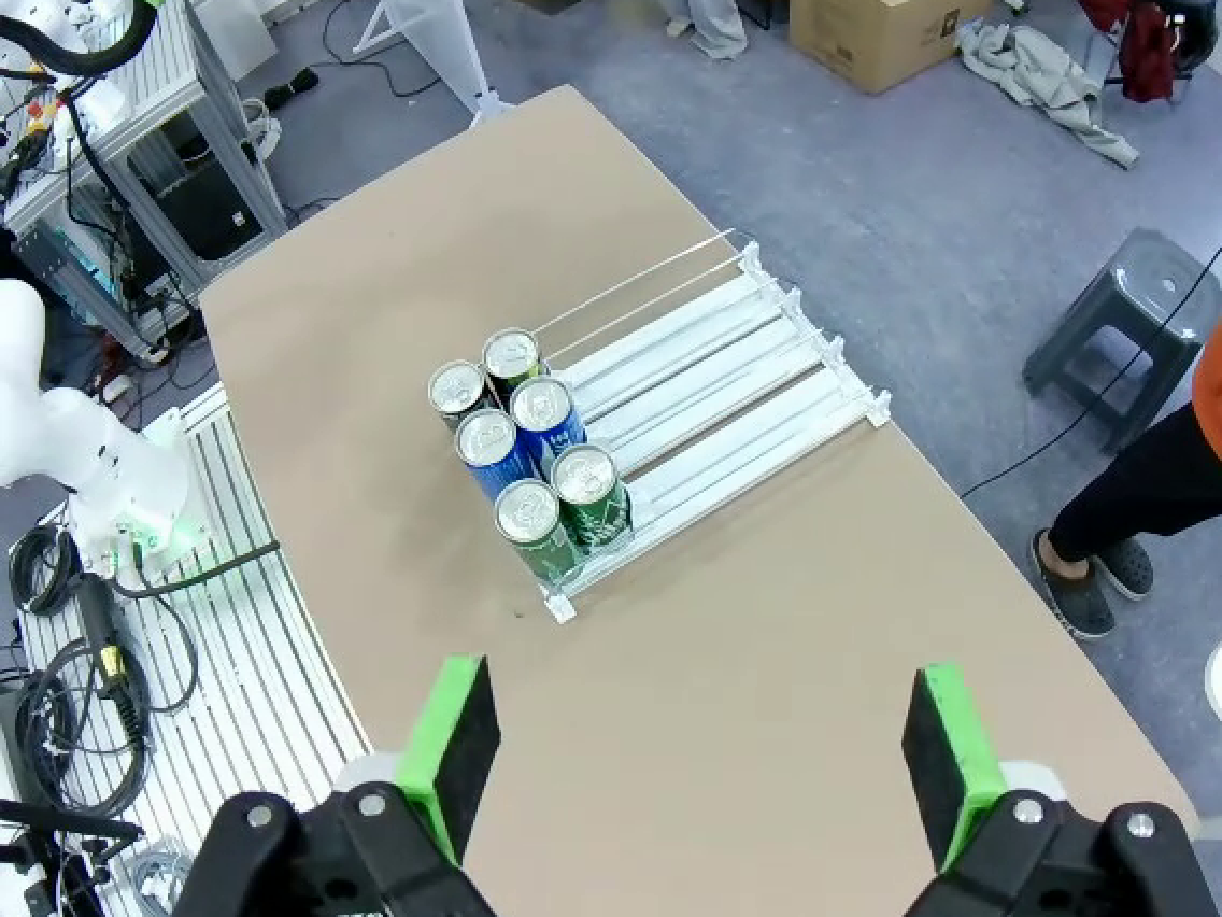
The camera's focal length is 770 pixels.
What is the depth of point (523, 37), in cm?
240.5
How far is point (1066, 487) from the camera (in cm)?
168.5
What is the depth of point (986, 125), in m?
2.156
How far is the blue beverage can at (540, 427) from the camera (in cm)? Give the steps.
True span ≈ 5.1 cm
Endpoints: (520, 436), (578, 413)
Span in pixels = √((578 - 520)² + (436 - 413)²) = 62 px
Depth = focal length · true span / span in pixels = 770 · 5.1 / 62 = 63.3 cm
